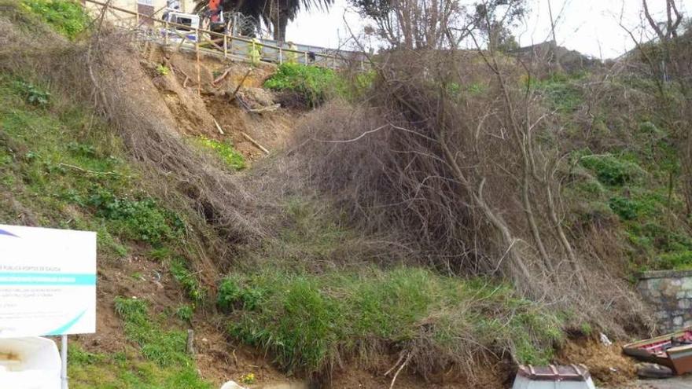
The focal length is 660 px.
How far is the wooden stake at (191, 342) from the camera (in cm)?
935.9
